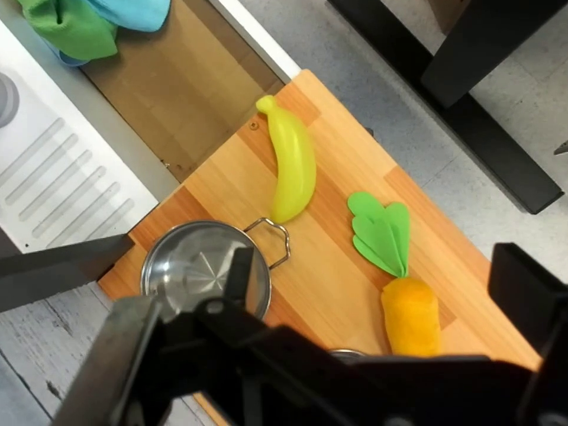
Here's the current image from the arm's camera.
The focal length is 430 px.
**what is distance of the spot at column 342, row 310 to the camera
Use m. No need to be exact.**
0.35 m

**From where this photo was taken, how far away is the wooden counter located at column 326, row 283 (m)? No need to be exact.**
0.35 m

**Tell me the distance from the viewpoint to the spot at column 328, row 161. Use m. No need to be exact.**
0.35 m

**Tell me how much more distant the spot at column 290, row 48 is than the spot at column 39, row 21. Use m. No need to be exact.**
0.58 m

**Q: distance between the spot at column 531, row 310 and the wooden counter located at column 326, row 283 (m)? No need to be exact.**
0.23 m

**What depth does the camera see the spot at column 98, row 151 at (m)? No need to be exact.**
0.37 m

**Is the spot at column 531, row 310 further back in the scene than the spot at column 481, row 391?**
yes

